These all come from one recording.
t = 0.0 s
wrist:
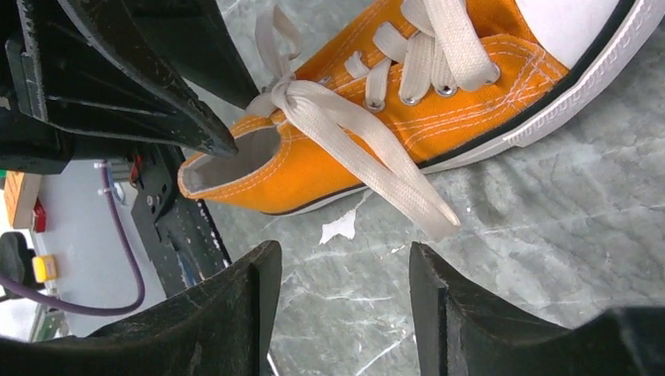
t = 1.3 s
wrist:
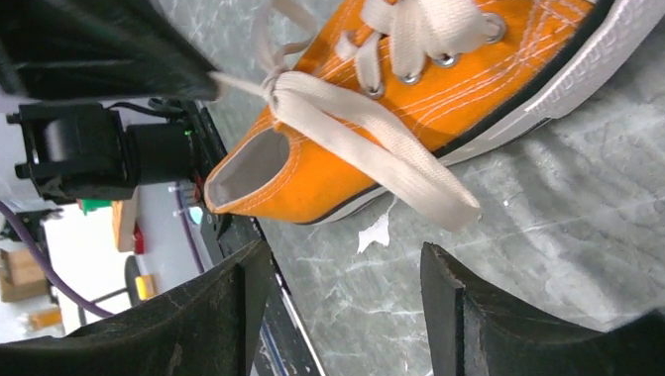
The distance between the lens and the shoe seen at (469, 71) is 5 inches.
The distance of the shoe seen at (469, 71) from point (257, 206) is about 5 inches.
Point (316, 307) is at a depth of 12 inches.
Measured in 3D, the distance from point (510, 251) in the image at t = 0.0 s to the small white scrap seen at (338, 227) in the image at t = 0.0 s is 4 inches.
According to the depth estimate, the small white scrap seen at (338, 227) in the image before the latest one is 11 inches from the camera.
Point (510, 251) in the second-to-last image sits 8 inches from the camera.
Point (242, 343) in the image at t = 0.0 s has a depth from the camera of 4 inches.
